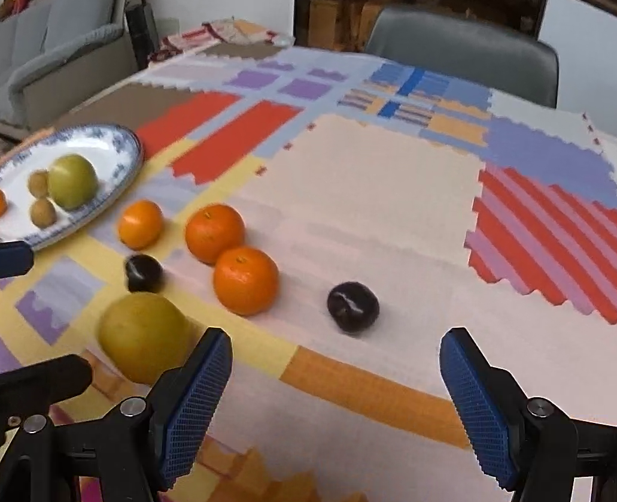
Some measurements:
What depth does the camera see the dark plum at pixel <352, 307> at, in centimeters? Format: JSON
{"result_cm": 19.8}
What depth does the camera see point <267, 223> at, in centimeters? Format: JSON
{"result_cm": 27.7}
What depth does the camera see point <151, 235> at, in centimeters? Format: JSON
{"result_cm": 24.6}
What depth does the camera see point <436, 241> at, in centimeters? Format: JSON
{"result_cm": 26.8}
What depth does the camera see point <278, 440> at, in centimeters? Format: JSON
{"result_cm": 16.8}
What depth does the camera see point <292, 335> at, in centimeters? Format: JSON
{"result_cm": 21.1}
